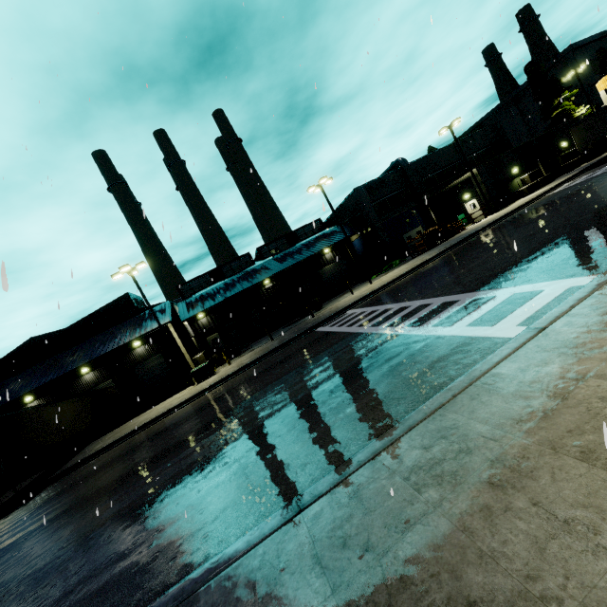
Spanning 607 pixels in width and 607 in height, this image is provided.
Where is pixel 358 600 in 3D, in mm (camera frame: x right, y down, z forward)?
(472, 2574, 2627)

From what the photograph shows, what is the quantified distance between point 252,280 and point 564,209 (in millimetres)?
27341

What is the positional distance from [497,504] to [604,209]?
1456 centimetres

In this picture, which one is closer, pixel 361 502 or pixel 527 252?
pixel 361 502

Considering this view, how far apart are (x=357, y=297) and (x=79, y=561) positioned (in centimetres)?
1977

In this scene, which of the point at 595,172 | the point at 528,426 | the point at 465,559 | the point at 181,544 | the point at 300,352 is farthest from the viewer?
the point at 595,172

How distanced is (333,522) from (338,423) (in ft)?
9.34

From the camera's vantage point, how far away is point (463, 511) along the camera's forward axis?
2.90 meters

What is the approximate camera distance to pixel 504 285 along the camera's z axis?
30.8 ft

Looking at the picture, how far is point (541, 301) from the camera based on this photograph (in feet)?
23.0

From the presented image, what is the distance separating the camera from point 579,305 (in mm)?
5406

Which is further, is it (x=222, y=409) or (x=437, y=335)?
(x=222, y=409)

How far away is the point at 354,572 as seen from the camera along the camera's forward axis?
288 cm

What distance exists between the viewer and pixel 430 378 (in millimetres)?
6215

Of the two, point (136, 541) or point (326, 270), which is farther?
point (326, 270)

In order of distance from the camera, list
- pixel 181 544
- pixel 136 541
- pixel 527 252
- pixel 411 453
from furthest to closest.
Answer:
pixel 527 252
pixel 136 541
pixel 181 544
pixel 411 453

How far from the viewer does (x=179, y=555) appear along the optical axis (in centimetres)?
492

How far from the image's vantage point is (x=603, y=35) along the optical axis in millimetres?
47562

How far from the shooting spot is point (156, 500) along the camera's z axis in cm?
739

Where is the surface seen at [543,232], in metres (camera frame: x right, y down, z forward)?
(10.51, -3.09, 13.27)

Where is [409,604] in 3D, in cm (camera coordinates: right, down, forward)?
(84, 239, 241)

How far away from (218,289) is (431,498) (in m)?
35.4

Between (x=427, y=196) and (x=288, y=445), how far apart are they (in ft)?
127
